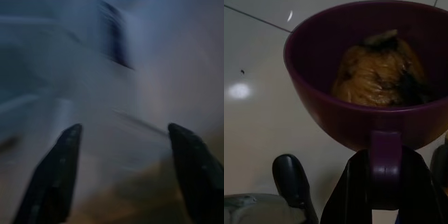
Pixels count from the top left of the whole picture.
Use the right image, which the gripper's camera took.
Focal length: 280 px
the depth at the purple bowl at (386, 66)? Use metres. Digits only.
0.135
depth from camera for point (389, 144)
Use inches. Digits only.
3.7
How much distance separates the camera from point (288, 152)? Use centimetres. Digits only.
65.0
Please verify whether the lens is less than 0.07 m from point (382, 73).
No
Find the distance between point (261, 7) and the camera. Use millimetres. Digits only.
644
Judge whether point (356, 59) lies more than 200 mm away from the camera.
No
